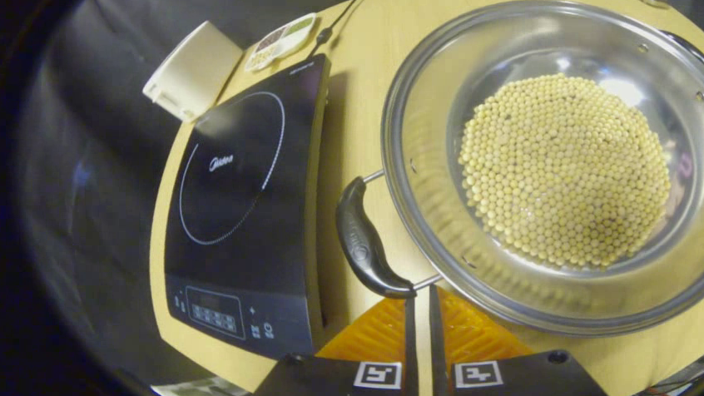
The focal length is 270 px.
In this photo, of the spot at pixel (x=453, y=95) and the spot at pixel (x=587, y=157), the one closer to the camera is the spot at pixel (x=587, y=157).
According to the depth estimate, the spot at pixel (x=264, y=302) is nineteen centimetres from the camera.
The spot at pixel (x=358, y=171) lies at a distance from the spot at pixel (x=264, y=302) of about sixteen centimetres.
